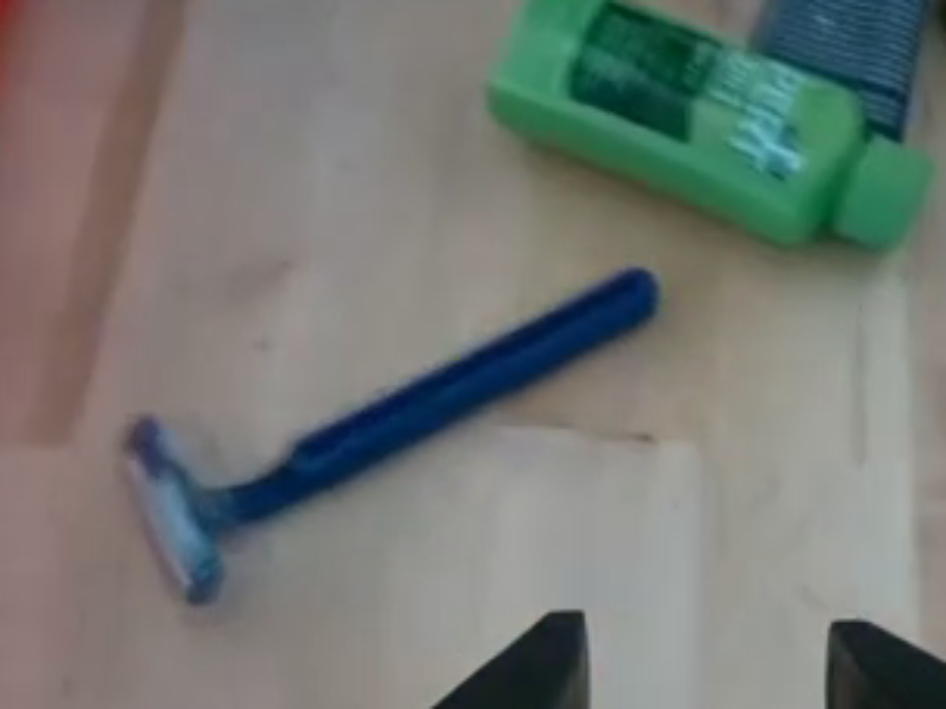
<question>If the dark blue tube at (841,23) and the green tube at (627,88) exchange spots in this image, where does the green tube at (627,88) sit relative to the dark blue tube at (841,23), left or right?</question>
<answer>Right.</answer>
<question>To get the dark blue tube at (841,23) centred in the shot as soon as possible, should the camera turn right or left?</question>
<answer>Right.</answer>
